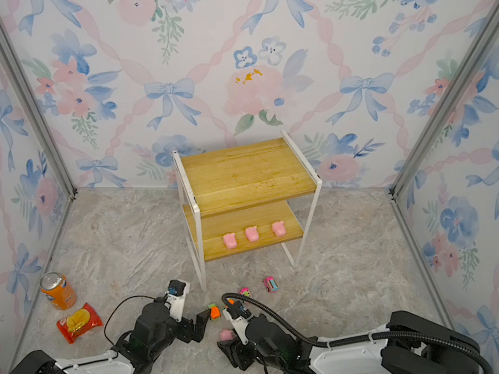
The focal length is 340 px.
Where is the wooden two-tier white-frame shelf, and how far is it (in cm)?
(236, 199), 74.9 cm
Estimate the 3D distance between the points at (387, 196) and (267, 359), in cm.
82.5
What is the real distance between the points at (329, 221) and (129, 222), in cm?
66.9
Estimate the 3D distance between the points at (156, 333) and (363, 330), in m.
0.56
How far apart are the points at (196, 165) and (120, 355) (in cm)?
44.6
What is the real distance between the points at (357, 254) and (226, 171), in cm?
53.1
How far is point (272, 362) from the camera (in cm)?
71.4
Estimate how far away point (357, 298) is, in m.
0.96
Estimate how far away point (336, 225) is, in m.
1.13
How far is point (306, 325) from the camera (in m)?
0.92
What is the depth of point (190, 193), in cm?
72.5
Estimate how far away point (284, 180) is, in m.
0.79
